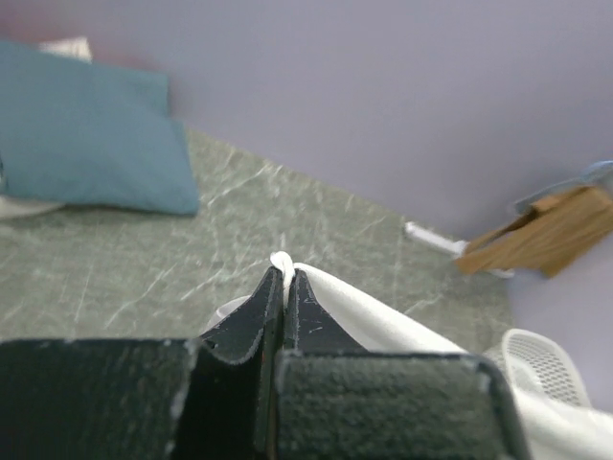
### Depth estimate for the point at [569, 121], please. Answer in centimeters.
Approx. 68.2 cm.

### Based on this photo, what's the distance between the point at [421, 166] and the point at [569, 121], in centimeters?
Approx. 27.1 cm.

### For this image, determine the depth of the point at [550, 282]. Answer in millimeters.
Approx. 899 mm.

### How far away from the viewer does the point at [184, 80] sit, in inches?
Approx. 25.1 in.

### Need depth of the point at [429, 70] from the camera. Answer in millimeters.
Approx. 613 mm.

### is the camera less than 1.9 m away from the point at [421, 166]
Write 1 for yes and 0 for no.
1

